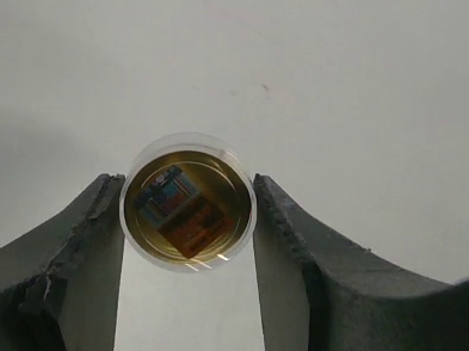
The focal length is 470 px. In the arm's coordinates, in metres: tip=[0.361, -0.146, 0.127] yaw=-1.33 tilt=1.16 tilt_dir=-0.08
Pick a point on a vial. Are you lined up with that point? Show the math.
Vial: at (187, 198)
Spot straight below the gripper: (190, 185)
Offset right in the picture ≈ -0.008 m
Offset up in the picture ≈ -0.005 m
Picture right, in the arm's axes = (cos(yaw), sin(yaw)) = (cos(-1.33), sin(-1.33)) = (0.238, -0.971)
Picture up, in the arm's axes = (-sin(yaw), cos(yaw)) = (0.971, 0.238)
Move = offset right · picture right + offset up · picture up = -0.008 · (0.238, -0.971) + (-0.005) · (0.971, 0.238) = (-0.007, 0.007) m
New position = tip + move = (0.361, -0.146) + (-0.007, 0.007) = (0.354, -0.139) m
Length of the move = √((-0.007)² + 0.007²) = 0.010 m
Lined up (within 0.02 m)? 0.010 < 0.02, so yes
